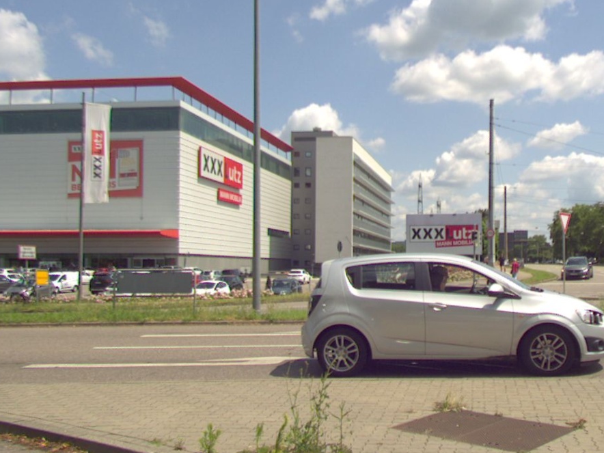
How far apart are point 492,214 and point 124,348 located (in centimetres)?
3577

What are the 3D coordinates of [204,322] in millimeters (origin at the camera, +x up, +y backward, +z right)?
(-2123, -15768, -2133)

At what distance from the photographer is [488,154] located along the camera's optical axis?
4483 cm

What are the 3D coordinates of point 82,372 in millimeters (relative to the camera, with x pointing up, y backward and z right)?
(-2020, -10136, -3065)

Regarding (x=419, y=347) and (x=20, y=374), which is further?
(x=20, y=374)

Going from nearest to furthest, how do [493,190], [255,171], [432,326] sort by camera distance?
[432,326], [255,171], [493,190]

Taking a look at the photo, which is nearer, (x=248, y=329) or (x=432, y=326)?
(x=432, y=326)

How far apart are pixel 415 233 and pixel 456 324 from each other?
63.9 m

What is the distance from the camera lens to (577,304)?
306 inches

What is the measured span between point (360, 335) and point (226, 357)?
3.00 m

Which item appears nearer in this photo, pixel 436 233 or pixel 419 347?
pixel 419 347

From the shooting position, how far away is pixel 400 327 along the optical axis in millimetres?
8126

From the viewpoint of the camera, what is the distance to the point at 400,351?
320 inches

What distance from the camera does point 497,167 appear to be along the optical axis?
44.7 metres

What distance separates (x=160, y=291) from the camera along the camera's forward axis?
1725cm

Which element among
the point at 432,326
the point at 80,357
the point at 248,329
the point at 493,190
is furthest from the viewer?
the point at 493,190

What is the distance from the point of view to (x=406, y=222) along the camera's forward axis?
71349 millimetres

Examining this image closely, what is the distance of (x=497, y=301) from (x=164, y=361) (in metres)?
5.34

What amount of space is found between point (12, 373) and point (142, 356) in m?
1.93

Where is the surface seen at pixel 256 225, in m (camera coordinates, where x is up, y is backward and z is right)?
(0.01, -16.34, -1.01)

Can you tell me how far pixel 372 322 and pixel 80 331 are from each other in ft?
31.6

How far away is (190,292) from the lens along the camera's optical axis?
17.0m

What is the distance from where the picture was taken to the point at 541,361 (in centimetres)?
784
